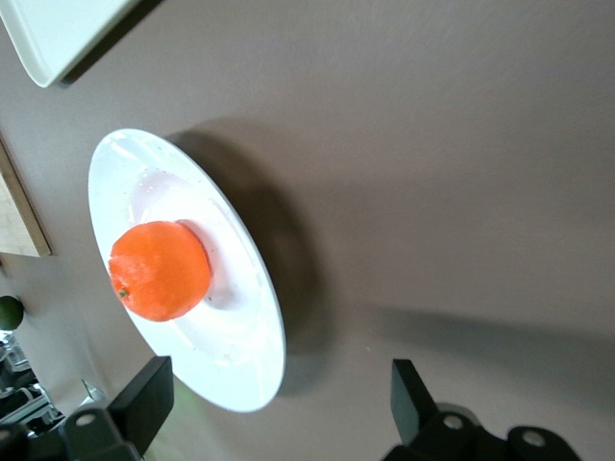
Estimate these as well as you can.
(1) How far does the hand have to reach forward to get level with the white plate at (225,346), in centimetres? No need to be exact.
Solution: 13 centimetres
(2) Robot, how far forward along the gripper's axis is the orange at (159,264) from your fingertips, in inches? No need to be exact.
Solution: 3 inches
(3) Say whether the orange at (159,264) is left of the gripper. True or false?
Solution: True
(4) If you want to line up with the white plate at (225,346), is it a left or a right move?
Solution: Left
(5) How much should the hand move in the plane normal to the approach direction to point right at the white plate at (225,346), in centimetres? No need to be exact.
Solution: 6 centimetres to the left, then 5 centimetres down
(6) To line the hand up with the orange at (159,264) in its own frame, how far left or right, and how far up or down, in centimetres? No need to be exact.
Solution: 9 centimetres to the left, then 3 centimetres up
